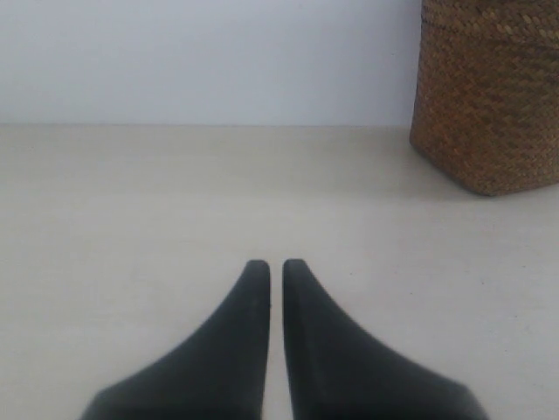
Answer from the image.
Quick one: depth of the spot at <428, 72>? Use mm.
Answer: 497 millimetres
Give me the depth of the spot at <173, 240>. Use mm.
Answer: 439 millimetres
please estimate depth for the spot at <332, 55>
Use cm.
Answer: 61.8 centimetres
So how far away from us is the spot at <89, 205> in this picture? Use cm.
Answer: 49.1 centimetres
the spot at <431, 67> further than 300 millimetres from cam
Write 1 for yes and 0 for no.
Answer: 1
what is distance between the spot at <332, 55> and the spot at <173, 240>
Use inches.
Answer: 13.9 inches
